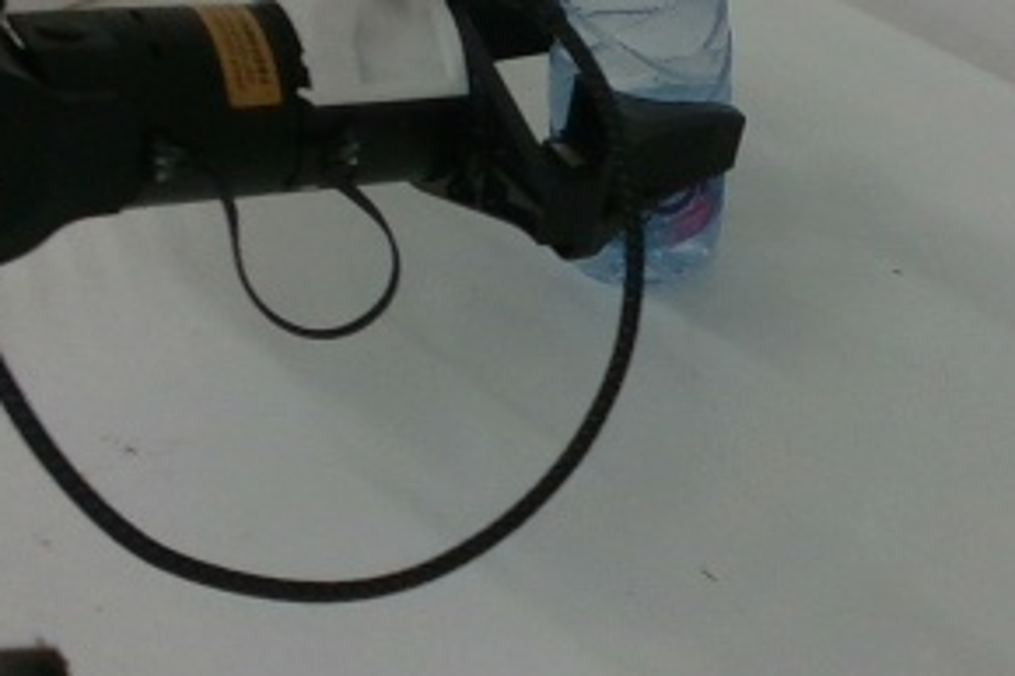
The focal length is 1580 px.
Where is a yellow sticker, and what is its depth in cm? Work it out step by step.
Pixel: (243, 47)
Edge pixels: (226, 9), (262, 108)
Apparent size = √((262 - 226)² + (108 - 9)²) = 105 px
Actual size ≈ 2.9 cm
Depth = focal length × actual size / apparent size = 1580 × 2.9 / 105 = 43.6 cm
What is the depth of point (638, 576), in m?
0.481
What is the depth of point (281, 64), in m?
0.429
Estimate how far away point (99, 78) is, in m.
0.399
